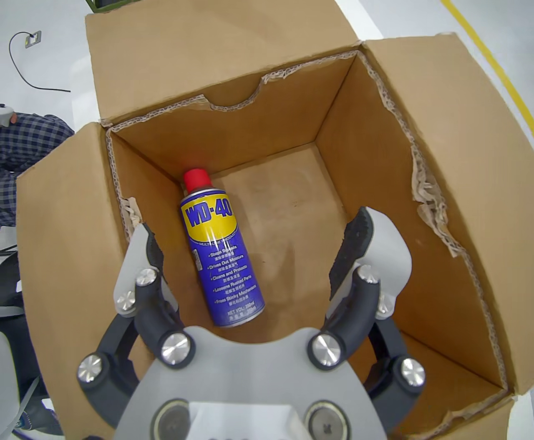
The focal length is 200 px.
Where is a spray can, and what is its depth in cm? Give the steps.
Pixel: (232, 292)
Edge pixels: (191, 170), (242, 323)
Span in the image = √((242 − 191)² + (323 − 170)²) = 161 px
Actual span ≈ 19.0 cm
Depth = focal length × actual span / span in the image = 200 × 19.0 / 161 = 23.6 cm
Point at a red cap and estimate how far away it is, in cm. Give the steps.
Pixel: (195, 178)
Edge pixels: (185, 183), (208, 175)
Span in the image = √((208 − 185)² + (183 − 175)²) = 24 px
Actual span ≈ 3.1 cm
Depth = focal length × actual span / span in the image = 200 × 3.1 / 24 = 25.8 cm
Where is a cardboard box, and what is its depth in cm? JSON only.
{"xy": [312, 124], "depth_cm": 25.3}
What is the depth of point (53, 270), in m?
0.145
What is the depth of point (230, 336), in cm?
26.6
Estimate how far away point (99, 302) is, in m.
0.133
